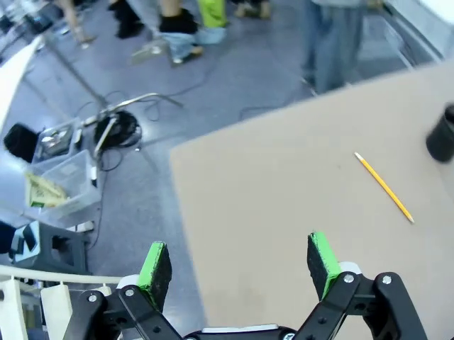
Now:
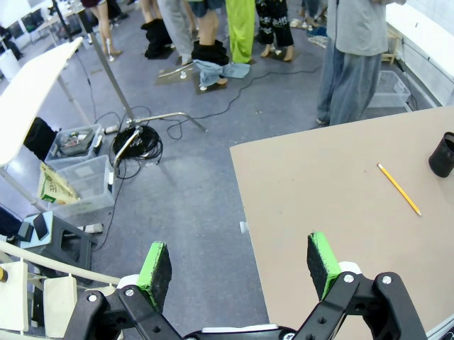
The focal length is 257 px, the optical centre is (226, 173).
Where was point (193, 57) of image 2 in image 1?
[161, 31]
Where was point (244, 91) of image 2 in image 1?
[221, 57]
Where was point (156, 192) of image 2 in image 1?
[140, 180]
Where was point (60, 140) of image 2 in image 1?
[43, 141]
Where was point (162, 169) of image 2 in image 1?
[143, 155]
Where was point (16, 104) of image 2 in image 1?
out of view
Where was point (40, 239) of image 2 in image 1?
[30, 250]
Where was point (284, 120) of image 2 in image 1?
[266, 84]
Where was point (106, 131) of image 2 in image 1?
[85, 123]
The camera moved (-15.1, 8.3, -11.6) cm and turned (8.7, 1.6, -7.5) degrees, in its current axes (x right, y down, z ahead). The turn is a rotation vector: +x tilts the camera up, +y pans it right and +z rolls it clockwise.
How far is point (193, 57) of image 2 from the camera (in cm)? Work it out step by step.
In image 1: (161, 31)
Lens distortion: too large to triangulate
Depth by eye ≈ 201.5 cm
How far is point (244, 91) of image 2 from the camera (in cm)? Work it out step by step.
In image 1: (221, 57)
Lens distortion: too large to triangulate
Depth by eye ≈ 217.7 cm
